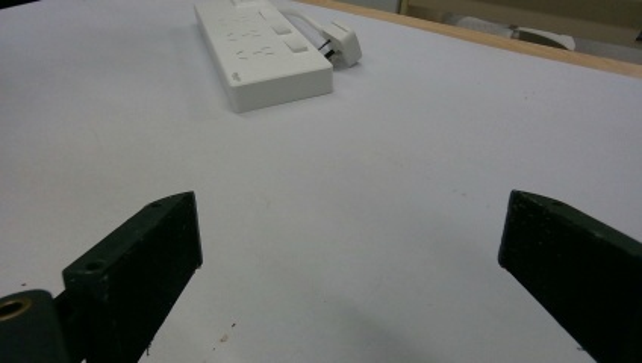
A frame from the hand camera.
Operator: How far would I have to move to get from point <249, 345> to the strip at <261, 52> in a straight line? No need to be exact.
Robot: 237 millimetres
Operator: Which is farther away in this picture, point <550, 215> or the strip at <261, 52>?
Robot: the strip at <261, 52>
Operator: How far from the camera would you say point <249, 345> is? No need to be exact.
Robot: 138 millimetres
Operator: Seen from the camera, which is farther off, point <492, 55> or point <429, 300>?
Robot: point <492, 55>
